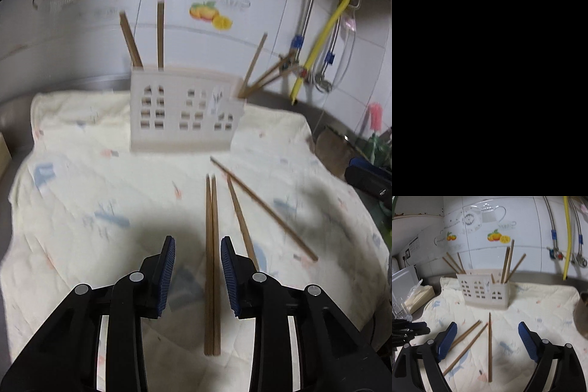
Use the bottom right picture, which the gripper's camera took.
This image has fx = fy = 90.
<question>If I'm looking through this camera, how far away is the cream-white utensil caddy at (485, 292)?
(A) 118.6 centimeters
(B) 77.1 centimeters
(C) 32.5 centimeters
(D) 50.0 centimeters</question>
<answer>C</answer>
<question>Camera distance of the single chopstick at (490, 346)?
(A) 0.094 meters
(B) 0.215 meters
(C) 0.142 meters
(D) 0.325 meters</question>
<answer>B</answer>
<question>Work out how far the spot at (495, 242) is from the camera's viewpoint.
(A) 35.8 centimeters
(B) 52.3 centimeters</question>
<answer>A</answer>
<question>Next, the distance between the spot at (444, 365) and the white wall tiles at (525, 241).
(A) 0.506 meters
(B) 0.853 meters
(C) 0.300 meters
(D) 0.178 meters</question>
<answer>A</answer>
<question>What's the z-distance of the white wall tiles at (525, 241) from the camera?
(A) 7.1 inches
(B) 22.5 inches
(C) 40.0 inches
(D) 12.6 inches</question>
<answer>D</answer>
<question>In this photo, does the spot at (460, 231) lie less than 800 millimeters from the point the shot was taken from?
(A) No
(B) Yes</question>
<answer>B</answer>
